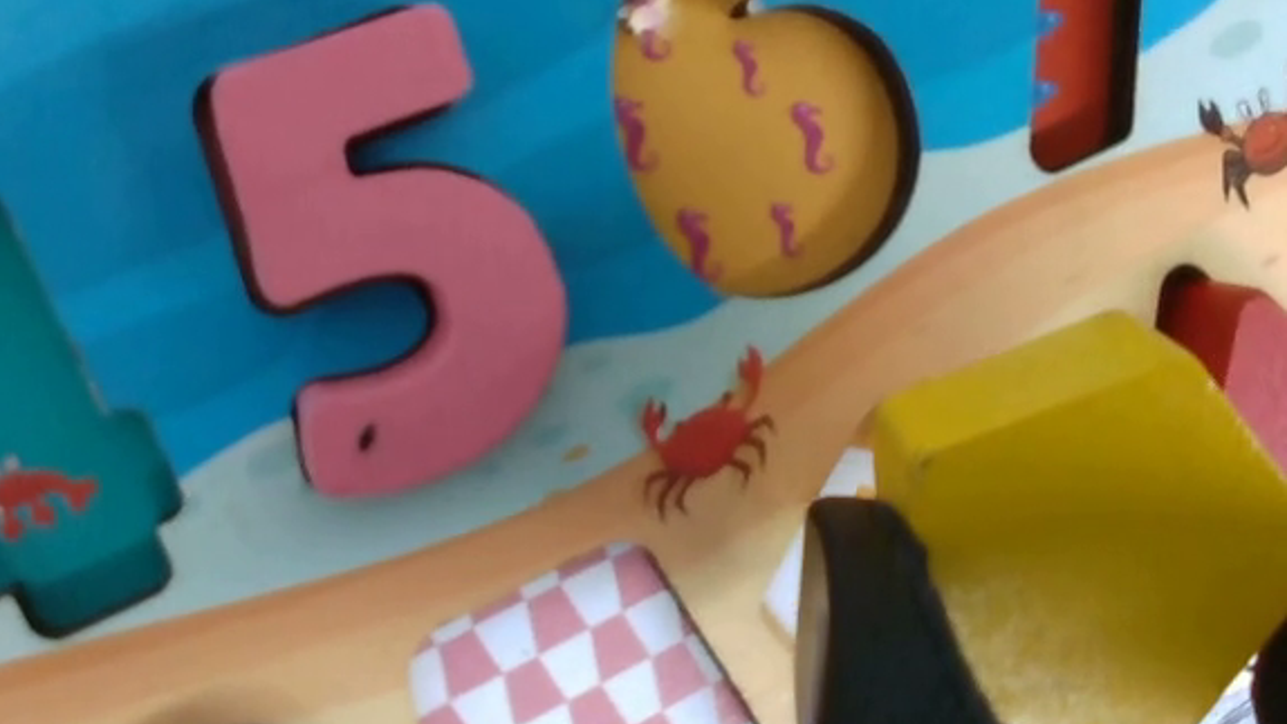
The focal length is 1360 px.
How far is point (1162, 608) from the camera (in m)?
0.115
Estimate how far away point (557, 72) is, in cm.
13.2
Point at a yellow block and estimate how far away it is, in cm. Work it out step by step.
Pixel: (1095, 505)
Edges: (1008, 352), (1203, 713)
Size in the image = √((1203 − 1008)² + (713 − 352)²) = 410 px
True size ≈ 3.5 cm
Distance from the camera = focal length × true size / size in the image = 1360 × 3.5 / 410 = 11.6 cm
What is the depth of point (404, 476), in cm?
12.2
